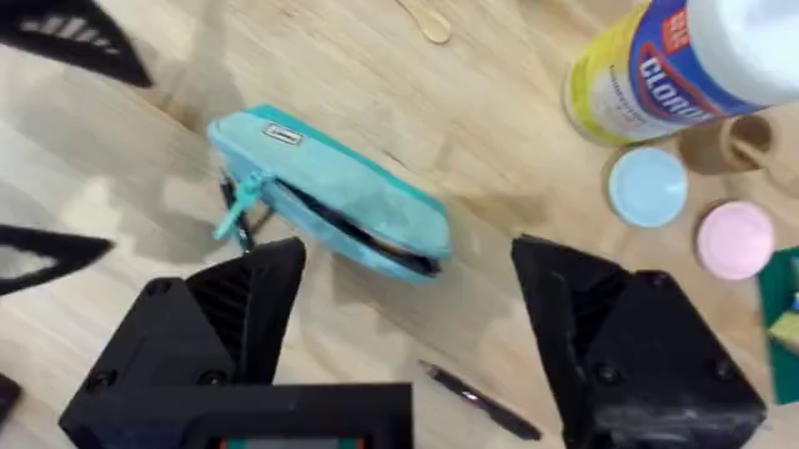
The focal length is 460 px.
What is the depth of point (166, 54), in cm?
43.7
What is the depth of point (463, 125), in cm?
45.7
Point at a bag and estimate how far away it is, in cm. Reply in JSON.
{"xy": [332, 187], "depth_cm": 36.3}
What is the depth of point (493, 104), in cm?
45.9
